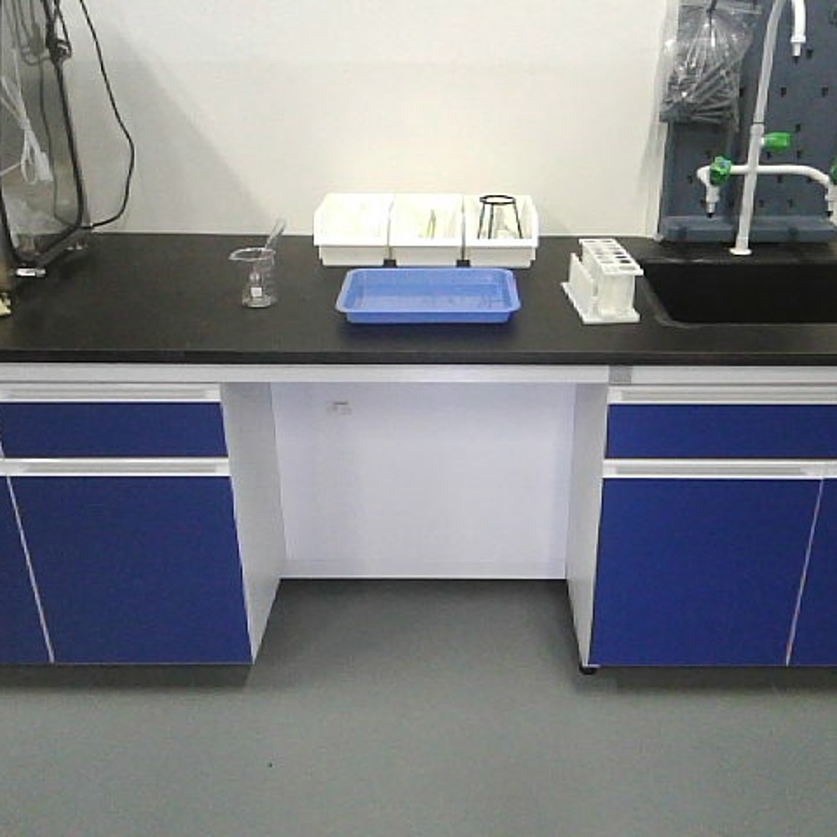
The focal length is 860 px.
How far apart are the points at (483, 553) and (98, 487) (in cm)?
87.1
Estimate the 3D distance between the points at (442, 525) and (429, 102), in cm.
97.0
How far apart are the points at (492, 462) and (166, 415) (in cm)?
72.2
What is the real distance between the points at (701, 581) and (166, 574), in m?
1.030
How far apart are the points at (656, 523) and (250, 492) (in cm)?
76.3
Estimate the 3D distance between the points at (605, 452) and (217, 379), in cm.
68.8
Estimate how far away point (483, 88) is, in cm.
193.3
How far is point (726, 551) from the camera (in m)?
1.626
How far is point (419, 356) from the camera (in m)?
1.446
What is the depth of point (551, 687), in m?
1.786
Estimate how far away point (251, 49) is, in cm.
193.4
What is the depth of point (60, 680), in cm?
182.5
